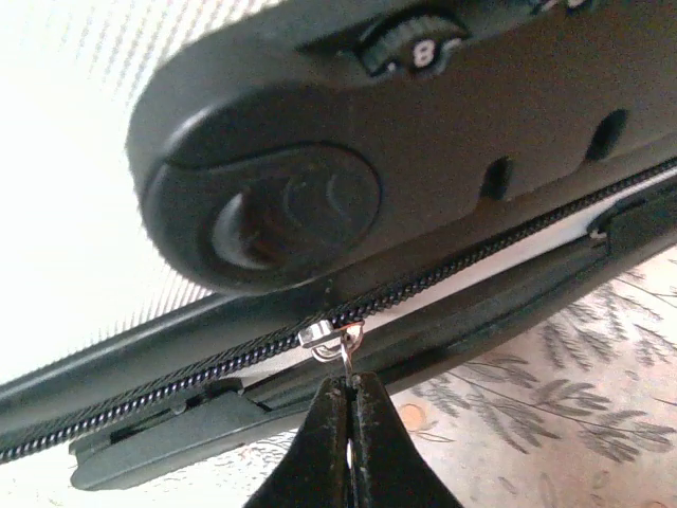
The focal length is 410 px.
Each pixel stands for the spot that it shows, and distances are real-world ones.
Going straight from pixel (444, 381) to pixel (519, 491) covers 1.9 inches.
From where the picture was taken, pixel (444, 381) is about 6.9 inches away.
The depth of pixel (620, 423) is 6.2 inches.
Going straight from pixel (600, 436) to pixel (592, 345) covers 1.4 inches.
